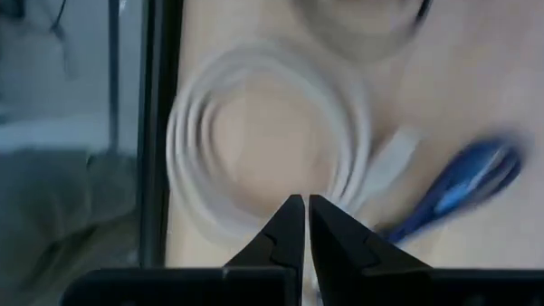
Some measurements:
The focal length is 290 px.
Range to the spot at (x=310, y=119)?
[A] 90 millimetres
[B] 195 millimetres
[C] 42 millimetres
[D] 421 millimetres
B
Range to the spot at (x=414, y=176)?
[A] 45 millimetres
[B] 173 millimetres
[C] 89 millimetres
B
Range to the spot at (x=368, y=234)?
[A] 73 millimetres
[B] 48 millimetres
A
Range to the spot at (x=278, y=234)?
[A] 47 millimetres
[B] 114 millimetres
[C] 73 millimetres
C
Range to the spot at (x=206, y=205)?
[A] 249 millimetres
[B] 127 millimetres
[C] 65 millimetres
A
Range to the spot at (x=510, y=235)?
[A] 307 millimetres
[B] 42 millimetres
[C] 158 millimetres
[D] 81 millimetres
C
